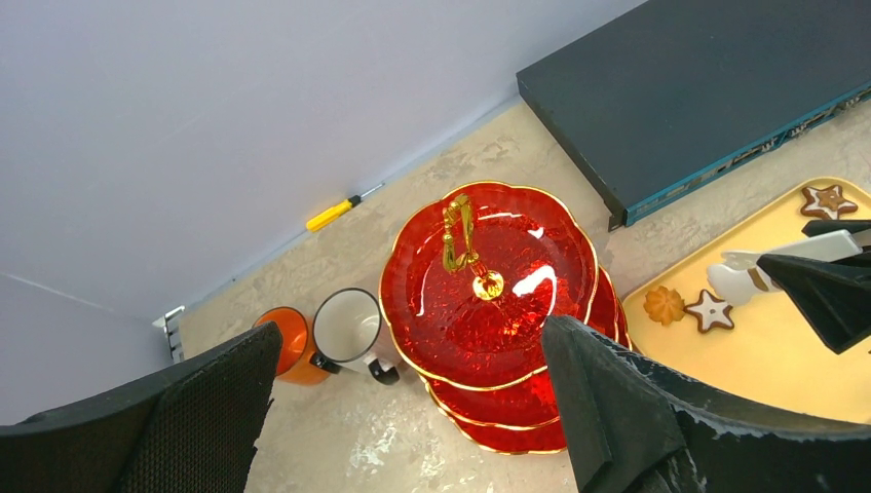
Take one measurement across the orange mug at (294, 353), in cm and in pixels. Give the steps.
Physical size ≈ 11.3 cm
Endpoints: (265, 312), (317, 384)
Size in pixels = sqrt((317 - 265)^2 + (384 - 312)^2) = 89 px
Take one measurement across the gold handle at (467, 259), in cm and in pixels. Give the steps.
Physical size ≈ 7.8 cm
Endpoints: (445, 207), (484, 299)
Size in pixels = sqrt((484 - 445)^2 + (299 - 207)^2) = 100 px
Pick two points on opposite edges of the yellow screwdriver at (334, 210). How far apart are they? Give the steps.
Physical size ≈ 14.1 cm
Endpoints: (308, 228), (382, 181)
Size in pixels = sqrt((382 - 308)^2 + (228 - 181)^2) = 88 px
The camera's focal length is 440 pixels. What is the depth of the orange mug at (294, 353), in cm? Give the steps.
Depth = focal length * physical size / size in pixels = 440 * 11.3 / 89 = 55.9 cm
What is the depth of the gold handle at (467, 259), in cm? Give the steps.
Depth = focal length * physical size / size in pixels = 440 * 7.8 / 100 = 34.3 cm
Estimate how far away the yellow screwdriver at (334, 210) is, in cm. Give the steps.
Depth = focal length * physical size / size in pixels = 440 * 14.1 / 88 = 70.5 cm
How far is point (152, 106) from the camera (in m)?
0.50
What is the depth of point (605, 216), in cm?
57.3
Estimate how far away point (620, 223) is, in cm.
55.1
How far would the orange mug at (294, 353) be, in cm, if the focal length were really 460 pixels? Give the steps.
Depth = focal length * physical size / size in pixels = 460 * 11.3 / 89 = 58.4 cm
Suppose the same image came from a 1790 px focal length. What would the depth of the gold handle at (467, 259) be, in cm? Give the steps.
Depth = focal length * physical size / size in pixels = 1790 * 7.8 / 100 = 139.6 cm
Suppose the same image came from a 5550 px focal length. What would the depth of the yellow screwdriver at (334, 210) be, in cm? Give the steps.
Depth = focal length * physical size / size in pixels = 5550 * 14.1 / 88 = 889.3 cm
